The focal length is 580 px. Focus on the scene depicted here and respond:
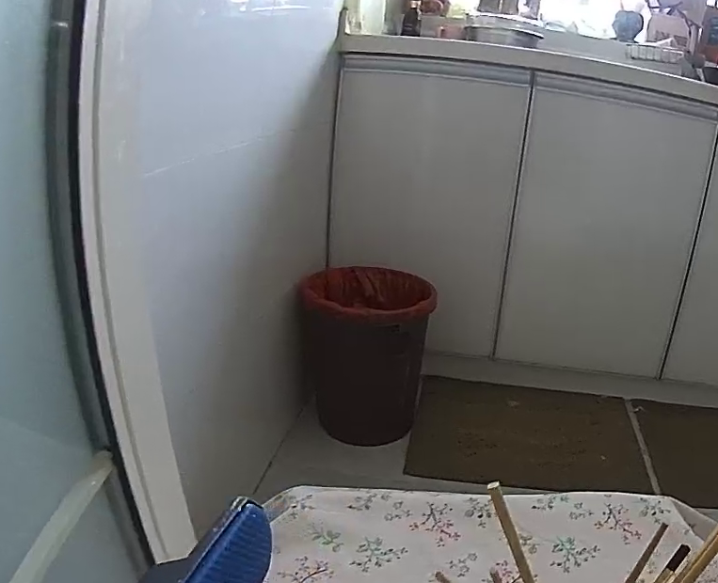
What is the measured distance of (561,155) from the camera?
3.656 feet

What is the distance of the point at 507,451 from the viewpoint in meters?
1.121

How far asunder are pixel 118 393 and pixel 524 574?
0.318 m

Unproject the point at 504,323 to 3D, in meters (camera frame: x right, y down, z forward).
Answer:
(0.329, 0.070, 1.281)

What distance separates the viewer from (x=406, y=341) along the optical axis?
107.3 centimetres

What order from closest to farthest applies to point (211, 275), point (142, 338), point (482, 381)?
point (142, 338) < point (211, 275) < point (482, 381)

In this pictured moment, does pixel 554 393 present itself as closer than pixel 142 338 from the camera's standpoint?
No

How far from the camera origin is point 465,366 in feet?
4.439

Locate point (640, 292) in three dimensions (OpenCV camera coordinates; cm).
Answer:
(61.4, -0.4, 117.0)

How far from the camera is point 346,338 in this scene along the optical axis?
1.054 metres

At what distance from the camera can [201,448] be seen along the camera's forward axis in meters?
0.799

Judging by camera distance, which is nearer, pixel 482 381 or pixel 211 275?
pixel 211 275

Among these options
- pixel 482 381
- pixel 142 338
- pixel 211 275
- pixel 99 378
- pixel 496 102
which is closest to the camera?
pixel 99 378

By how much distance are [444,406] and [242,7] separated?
924 millimetres

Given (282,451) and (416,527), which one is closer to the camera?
(416,527)

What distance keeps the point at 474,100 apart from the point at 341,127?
0.287 metres

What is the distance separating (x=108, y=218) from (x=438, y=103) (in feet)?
2.970

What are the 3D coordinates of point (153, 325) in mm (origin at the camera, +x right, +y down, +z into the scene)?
(-245, 35, 657)

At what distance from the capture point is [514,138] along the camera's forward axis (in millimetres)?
1127

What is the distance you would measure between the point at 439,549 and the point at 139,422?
0.321 metres

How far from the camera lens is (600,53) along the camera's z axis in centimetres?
148.4

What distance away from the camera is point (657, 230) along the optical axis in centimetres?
111.2

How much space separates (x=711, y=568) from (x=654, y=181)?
842 millimetres
